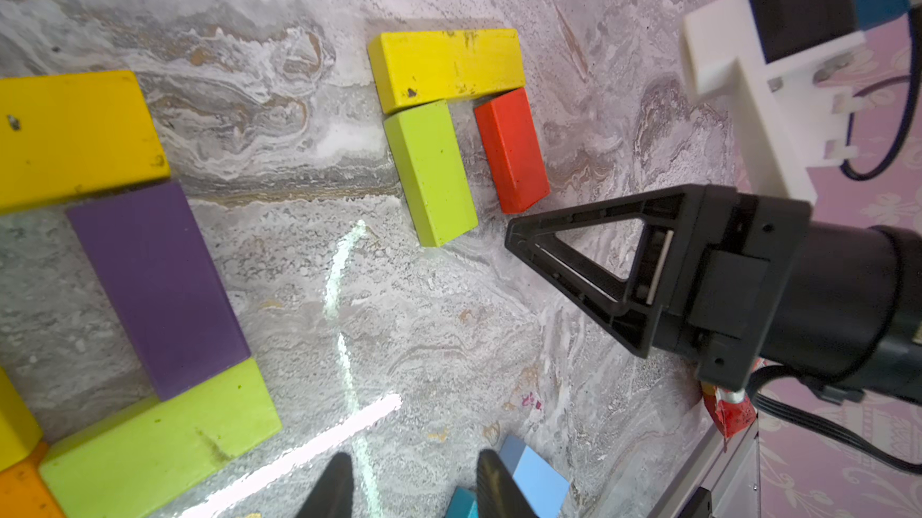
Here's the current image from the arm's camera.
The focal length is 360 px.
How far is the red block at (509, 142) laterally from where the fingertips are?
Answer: Right by 2.1in.
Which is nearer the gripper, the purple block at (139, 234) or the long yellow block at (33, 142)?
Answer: The purple block.
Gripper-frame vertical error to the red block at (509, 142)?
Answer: Up by 2.2in.
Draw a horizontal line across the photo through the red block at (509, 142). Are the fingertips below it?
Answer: Yes.
